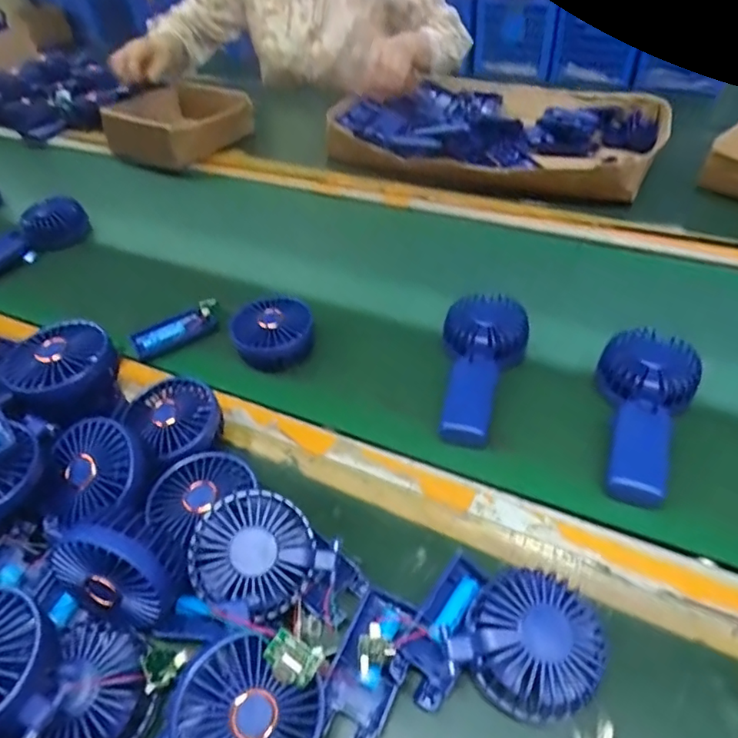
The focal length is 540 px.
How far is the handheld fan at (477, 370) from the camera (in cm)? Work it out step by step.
Edge pixels: (487, 295), (481, 447)
True size ≈ 14.6 cm
Apparent size = sqrt((487 - 481)^2 + (447 - 295)^2) = 152 px
Depth = focal length * true size / apparent size = 540 * 14.6 / 152 = 51.9 cm
